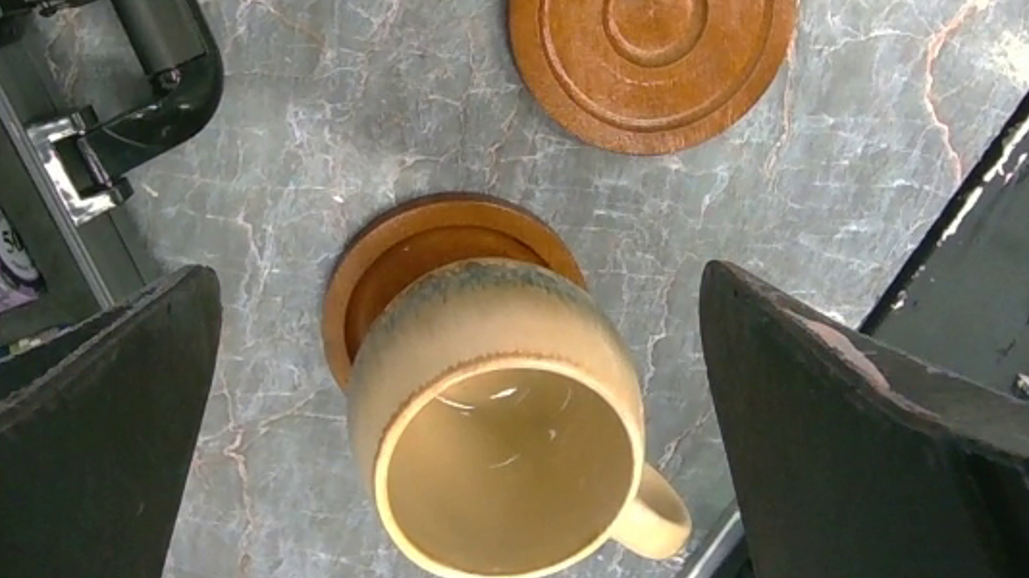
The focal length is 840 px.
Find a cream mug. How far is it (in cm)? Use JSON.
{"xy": [511, 480], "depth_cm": 30.5}
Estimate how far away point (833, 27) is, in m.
0.329
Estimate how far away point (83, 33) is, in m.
0.300
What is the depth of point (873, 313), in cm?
37.3
